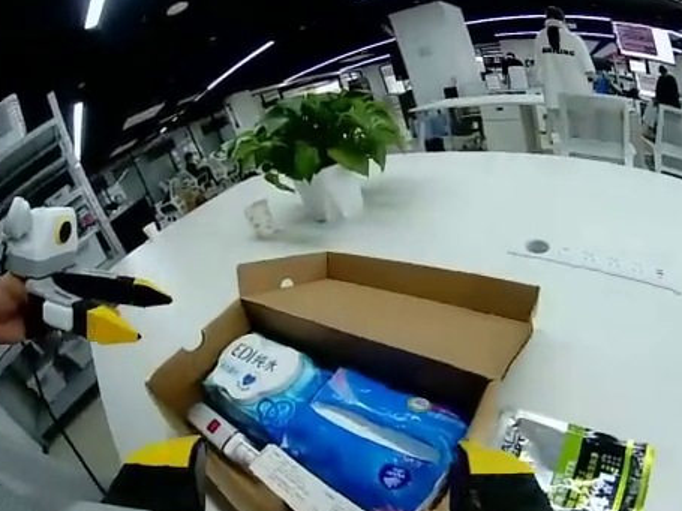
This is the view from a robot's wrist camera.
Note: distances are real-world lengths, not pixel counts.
How far would I have to move to get from the spot at 585,352 to the spot at 528,271 in a straight line?
15.5 centimetres.
Check whether the distance from the camera to the spot at 585,352 is below 10 centimetres. Return a boolean.
False
i need the depth for the spot at 303,288
40.6 centimetres.
Tell me the distance between the camera and the spot at 528,271.
37.8 centimetres.
